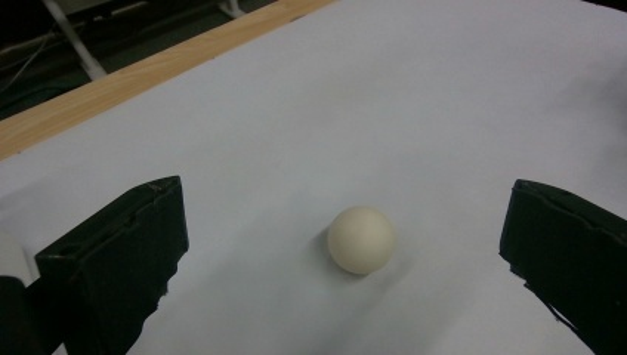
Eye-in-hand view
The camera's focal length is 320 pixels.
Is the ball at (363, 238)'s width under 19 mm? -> no
